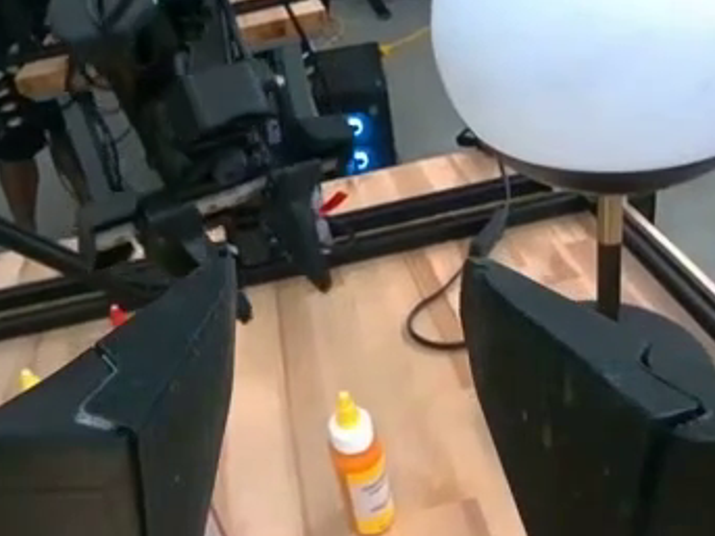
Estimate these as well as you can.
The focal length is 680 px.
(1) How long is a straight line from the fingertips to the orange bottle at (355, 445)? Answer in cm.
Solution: 34.6 cm
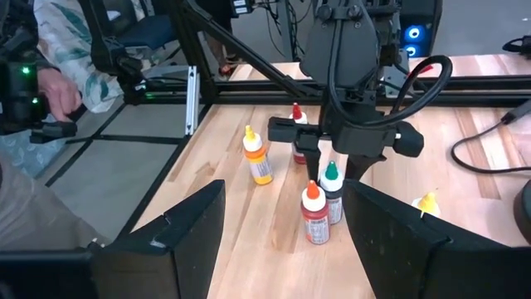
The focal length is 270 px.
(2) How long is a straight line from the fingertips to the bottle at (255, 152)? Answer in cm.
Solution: 30.6 cm
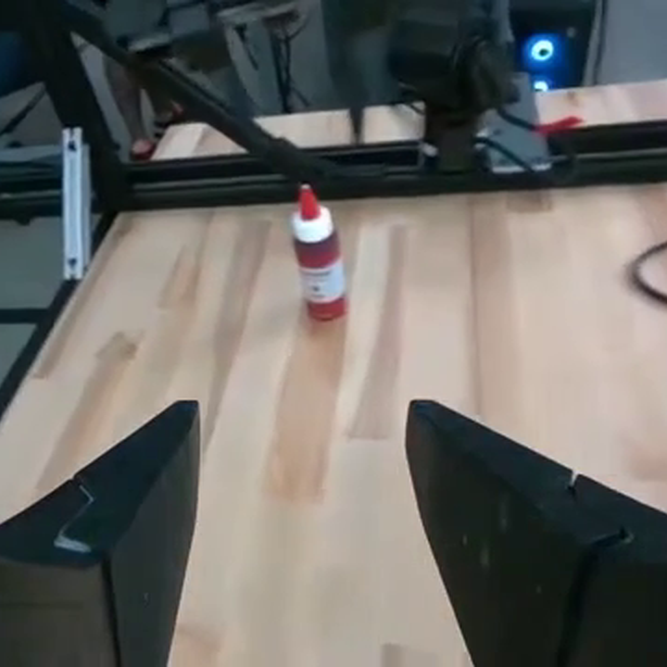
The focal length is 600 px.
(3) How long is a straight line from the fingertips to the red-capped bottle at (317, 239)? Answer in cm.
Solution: 35.0 cm
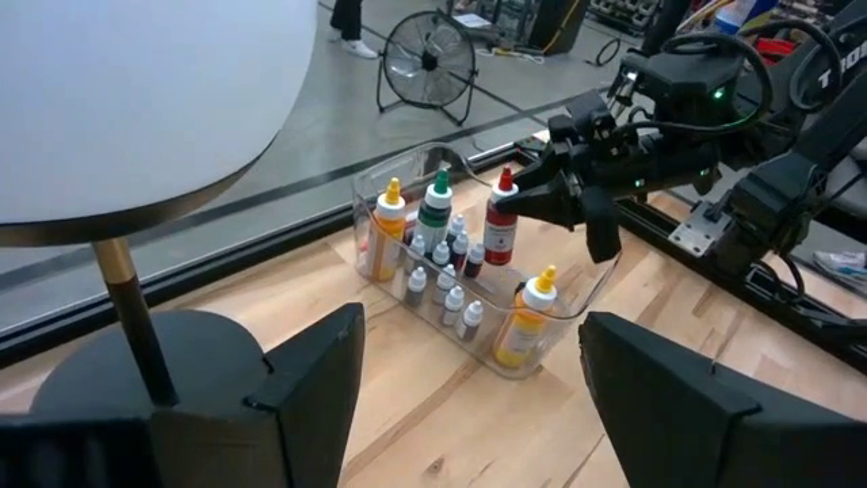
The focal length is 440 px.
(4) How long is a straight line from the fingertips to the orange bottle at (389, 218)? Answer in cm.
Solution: 33.4 cm
